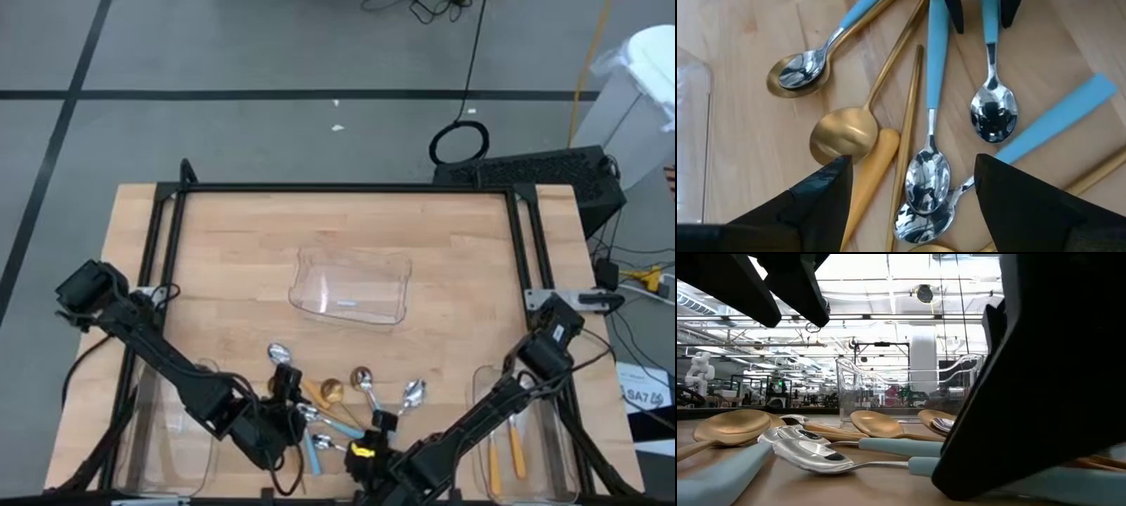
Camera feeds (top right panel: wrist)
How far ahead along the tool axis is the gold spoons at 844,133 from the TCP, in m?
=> 0.086 metres
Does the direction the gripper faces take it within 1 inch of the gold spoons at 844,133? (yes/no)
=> no
